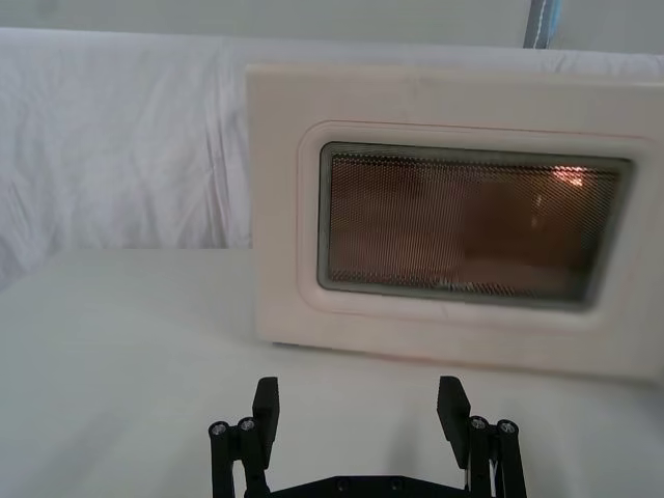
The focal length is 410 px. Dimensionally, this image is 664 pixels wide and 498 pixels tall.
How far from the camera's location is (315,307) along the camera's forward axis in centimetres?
36.8

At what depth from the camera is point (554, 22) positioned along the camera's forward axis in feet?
2.72

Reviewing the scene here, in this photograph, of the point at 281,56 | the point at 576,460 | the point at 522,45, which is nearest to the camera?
the point at 576,460

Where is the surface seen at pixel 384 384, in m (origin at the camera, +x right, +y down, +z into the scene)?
(0.043, 0.116, 0.353)

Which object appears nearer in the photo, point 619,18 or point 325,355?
point 325,355

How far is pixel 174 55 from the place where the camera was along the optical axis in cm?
58.5

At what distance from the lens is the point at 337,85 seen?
0.974ft

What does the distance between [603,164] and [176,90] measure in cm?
55.0

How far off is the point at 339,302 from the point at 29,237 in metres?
0.58

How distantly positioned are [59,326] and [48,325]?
0.01 meters

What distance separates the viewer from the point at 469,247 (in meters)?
0.36

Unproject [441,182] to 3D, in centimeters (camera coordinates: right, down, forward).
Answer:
(8.7, -5.5, 33.7)

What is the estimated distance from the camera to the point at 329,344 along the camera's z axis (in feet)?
1.27

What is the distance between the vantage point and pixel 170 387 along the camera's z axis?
1.143 feet

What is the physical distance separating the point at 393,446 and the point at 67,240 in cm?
62.8

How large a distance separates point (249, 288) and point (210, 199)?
0.735 feet

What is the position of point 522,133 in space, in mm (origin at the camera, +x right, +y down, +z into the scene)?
(149, -92, 324)

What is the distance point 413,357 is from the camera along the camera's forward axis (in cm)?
38.9

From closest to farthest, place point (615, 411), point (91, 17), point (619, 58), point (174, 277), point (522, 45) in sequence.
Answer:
point (615, 411) → point (174, 277) → point (619, 58) → point (91, 17) → point (522, 45)

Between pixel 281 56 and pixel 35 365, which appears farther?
pixel 281 56

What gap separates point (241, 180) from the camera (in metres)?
0.66

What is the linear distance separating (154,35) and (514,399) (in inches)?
25.30

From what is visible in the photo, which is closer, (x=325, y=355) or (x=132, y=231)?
(x=325, y=355)
